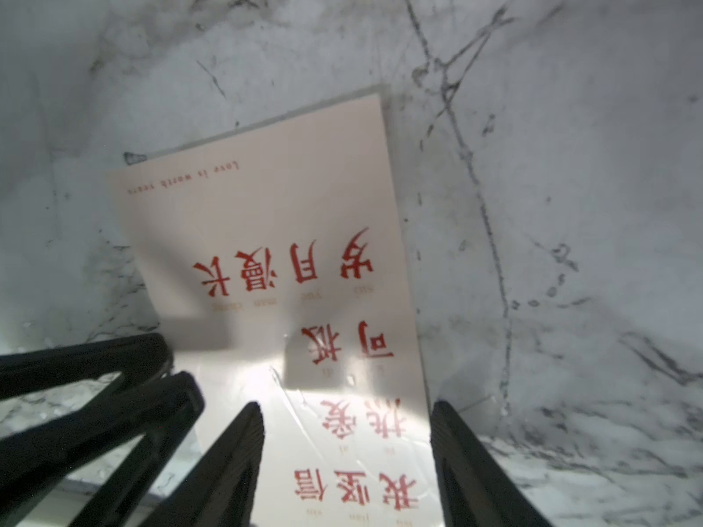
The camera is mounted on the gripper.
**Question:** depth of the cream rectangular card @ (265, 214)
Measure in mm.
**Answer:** Approximately 97mm.

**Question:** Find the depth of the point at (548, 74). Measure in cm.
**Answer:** It's about 7.4cm away.

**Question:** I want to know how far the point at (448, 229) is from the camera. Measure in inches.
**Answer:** 3.4in, roughly.

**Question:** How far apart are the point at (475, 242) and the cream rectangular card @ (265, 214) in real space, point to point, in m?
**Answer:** It's about 0.066m.

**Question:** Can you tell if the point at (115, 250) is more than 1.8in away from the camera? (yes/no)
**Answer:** yes

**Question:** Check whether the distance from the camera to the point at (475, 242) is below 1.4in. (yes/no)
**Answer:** no

